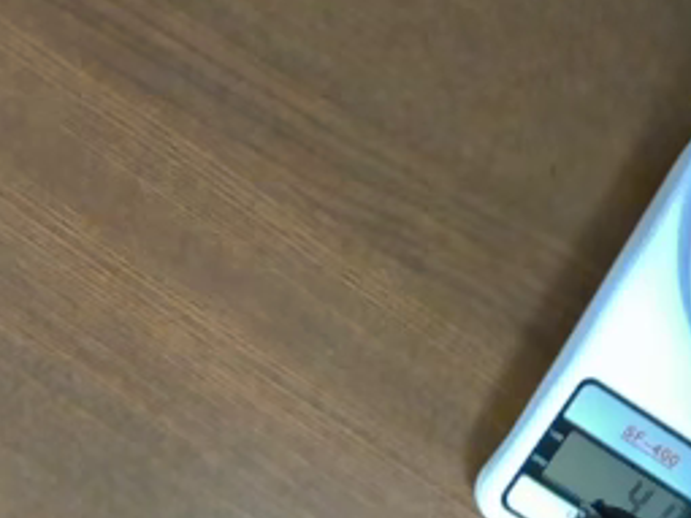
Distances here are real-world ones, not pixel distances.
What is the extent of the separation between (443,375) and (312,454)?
5.7 cm

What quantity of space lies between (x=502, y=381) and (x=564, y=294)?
1.60 inches

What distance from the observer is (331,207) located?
0.331m

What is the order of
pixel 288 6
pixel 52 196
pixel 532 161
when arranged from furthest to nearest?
pixel 532 161 → pixel 288 6 → pixel 52 196

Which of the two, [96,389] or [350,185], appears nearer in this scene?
[96,389]

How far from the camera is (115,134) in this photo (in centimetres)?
31.1

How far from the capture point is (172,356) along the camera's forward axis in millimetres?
314

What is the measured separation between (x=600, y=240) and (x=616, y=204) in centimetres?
1.5

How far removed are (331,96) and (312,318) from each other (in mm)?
83

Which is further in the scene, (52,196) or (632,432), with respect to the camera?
(632,432)

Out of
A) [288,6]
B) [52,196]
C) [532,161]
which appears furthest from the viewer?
[532,161]

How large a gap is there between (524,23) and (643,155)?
0.068 metres

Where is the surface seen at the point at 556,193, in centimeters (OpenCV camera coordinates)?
(7.7, -2.5, 35.4)

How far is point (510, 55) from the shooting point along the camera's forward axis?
1.150 feet

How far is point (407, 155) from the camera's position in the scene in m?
0.339

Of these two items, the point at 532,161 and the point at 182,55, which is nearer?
the point at 182,55

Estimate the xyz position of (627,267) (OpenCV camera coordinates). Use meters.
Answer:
(0.097, 0.003, 0.338)

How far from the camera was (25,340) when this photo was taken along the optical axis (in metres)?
0.301

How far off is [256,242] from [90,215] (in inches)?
2.41

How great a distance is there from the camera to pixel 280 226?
326mm

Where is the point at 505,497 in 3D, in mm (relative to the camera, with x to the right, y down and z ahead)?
(54, 84, 329)

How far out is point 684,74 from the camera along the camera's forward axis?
1.208ft

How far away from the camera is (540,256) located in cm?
35.1
